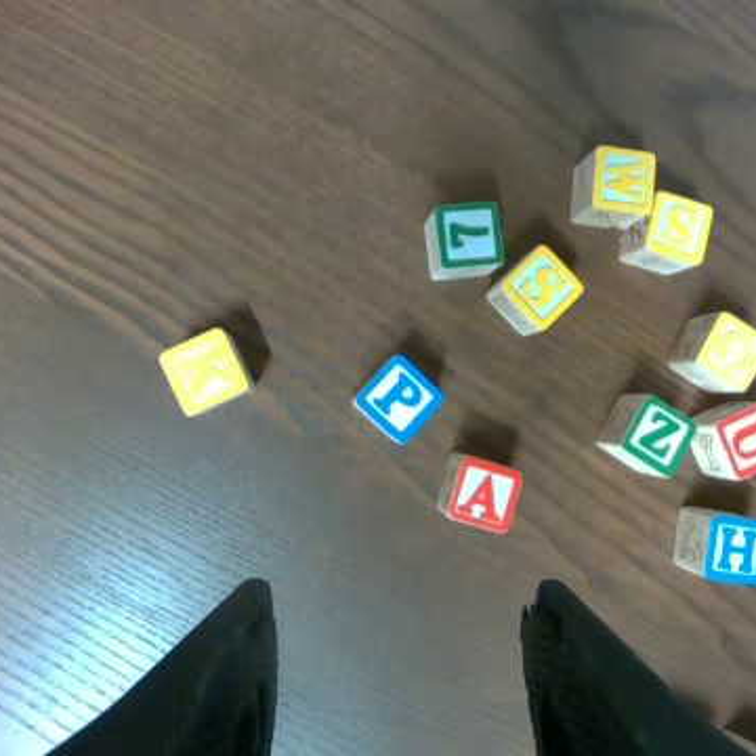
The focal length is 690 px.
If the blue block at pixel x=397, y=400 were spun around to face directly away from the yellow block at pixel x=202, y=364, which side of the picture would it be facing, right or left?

right

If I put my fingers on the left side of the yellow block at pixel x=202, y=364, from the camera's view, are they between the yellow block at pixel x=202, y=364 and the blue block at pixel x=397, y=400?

no

